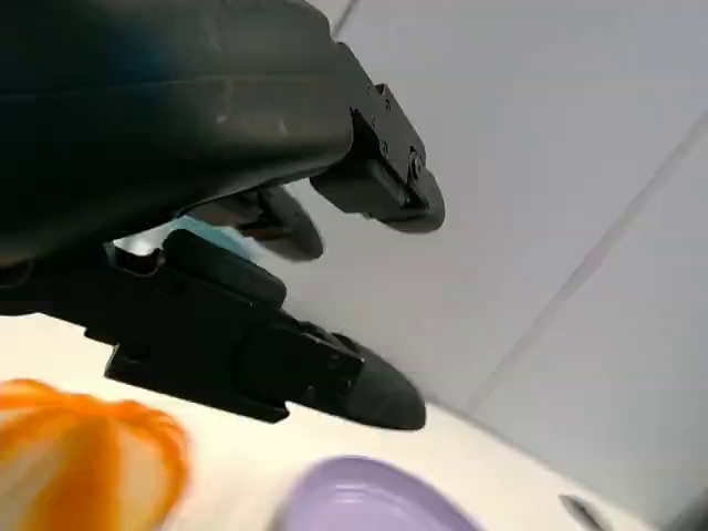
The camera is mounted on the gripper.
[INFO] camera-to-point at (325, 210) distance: 54 centimetres
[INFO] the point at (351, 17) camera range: 47 centimetres
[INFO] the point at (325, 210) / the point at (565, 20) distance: 34 centimetres
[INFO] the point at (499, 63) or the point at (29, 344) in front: The point at (29, 344)
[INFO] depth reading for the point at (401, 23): 47 centimetres
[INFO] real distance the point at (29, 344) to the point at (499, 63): 51 centimetres
